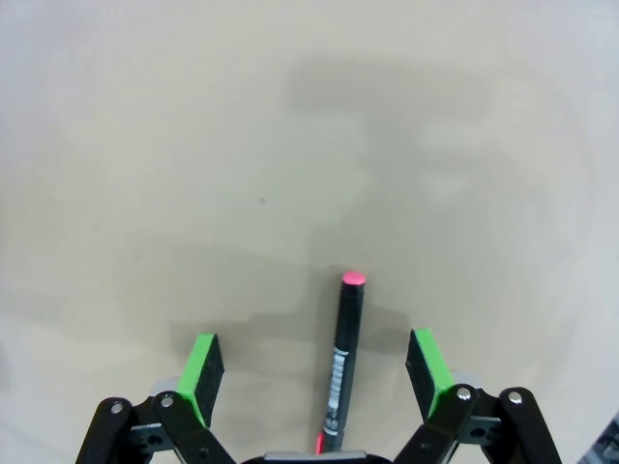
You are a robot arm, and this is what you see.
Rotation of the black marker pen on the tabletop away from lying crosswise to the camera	85 deg
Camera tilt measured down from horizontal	74 deg
